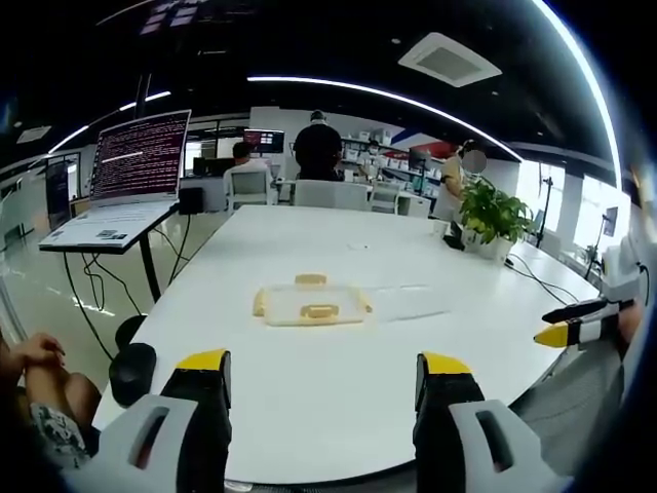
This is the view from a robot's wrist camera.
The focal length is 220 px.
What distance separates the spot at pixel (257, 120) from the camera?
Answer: 4.70 m
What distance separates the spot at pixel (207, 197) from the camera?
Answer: 3.90 m
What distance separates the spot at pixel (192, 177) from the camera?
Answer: 4.00 m
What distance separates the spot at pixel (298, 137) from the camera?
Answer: 2.36 m
